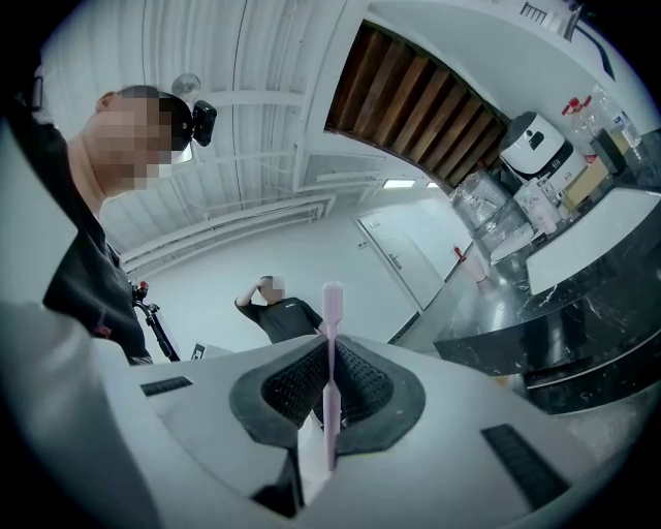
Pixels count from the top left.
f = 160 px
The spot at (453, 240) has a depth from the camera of 11.8 ft.
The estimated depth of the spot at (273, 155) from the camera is 4.5 ft.
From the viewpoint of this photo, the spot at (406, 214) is 11.3 ft away.
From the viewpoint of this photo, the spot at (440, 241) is 11.0 ft away.
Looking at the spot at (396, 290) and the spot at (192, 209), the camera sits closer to the spot at (192, 209).
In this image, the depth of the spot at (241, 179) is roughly 5.2 ft.
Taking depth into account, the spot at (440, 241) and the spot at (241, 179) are 13.7 ft apart.
